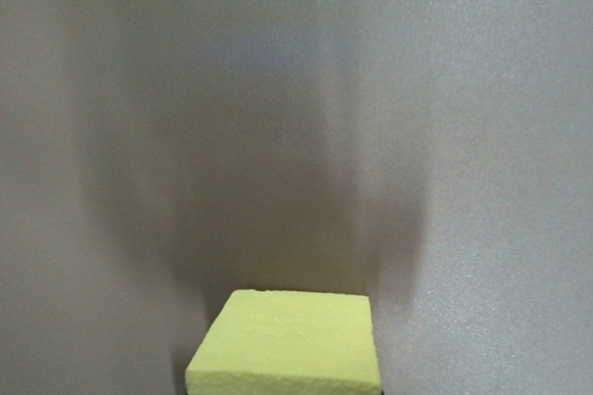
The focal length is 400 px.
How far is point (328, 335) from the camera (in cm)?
13.5
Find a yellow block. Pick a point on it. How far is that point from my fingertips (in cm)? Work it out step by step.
Where the fingertips would meet: at (291, 394), depth ~ 16.4 cm
Yellow block: at (285, 387), depth ~ 11.3 cm
Forward = object depth - fingertip depth = 11.3 - 16.4 = -5.1 cm
Right of the fingertips ~ 0.1 cm
Down from the fingertips ~ -2.1 cm
Distance = sqrt(forward**2 + right**2 + down**2) = sqrt((-5.1)**2 + 0.1**2 + (-2.1)**2) = 5.5 cm
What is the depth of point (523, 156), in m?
0.147
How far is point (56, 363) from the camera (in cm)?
19.8
